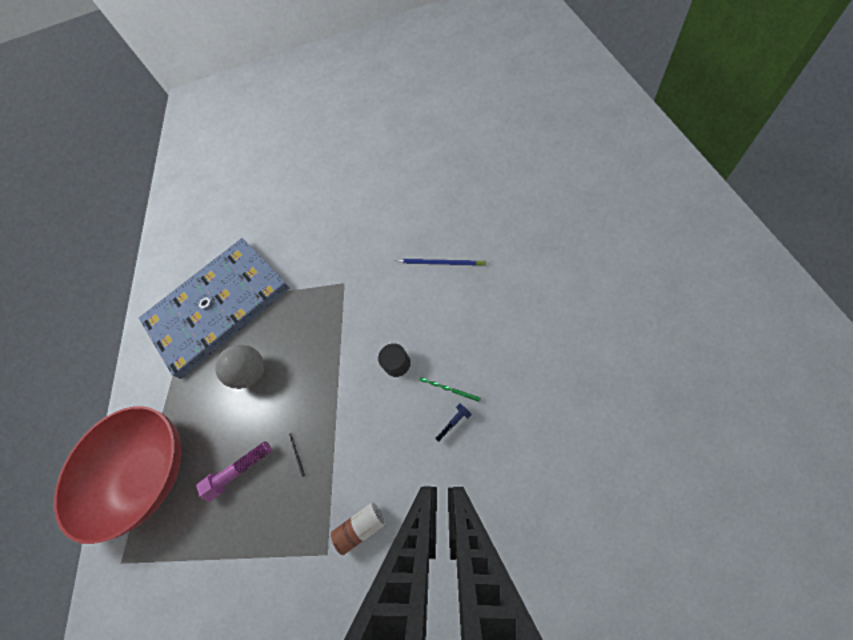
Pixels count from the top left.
Q: Teleop question: on the wrist feed, do I drive up or down to aim at the battery at <357, 528>?
A: Head down to aim at the battery at <357, 528>.
Q: how far do my fingers have to go to hit the cylinder at <393, 360>, each way
Report lengths in cm.
A: 5.7 centimetres to the left, 1.8 centimetres up and 29.1 centimetres forward, gripper frame.
Q: Estimate the distance from the fingertips to the pen at <443, 262>. Report lengths in cm.
A: I estimate 40.1 centimetres.
Q: Determine if the ball at <239, 367> is positioned left of the end effector.
A: Yes
